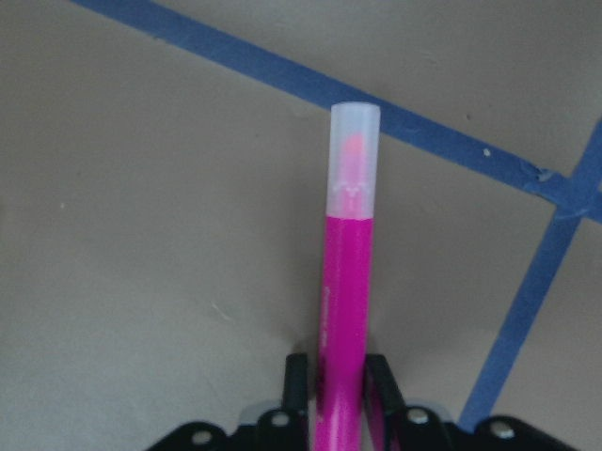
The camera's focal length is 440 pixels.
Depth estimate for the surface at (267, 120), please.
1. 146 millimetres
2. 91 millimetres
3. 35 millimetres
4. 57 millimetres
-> 1. 146 millimetres
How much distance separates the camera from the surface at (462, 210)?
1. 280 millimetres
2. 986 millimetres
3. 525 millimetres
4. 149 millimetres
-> 4. 149 millimetres
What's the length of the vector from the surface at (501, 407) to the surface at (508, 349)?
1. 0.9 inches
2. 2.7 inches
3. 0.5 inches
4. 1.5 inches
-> 1. 0.9 inches
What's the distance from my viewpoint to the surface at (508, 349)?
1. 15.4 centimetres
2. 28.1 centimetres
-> 1. 15.4 centimetres
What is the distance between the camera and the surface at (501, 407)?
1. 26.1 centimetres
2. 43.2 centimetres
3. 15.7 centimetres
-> 3. 15.7 centimetres
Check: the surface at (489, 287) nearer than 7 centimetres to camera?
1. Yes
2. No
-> 2. No
